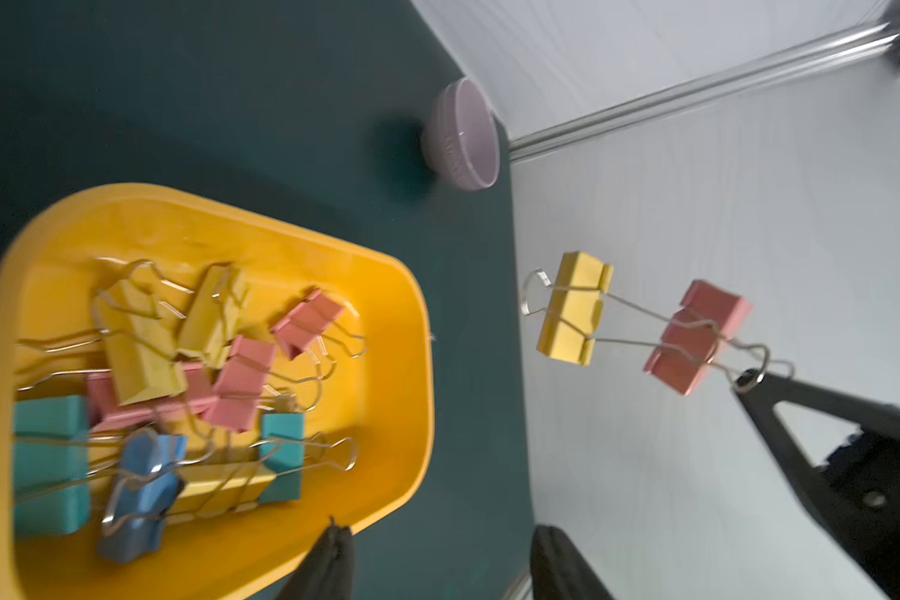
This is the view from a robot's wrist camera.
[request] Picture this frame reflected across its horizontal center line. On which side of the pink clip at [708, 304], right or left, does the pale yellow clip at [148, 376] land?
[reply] Left
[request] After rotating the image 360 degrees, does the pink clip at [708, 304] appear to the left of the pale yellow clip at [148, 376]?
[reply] No
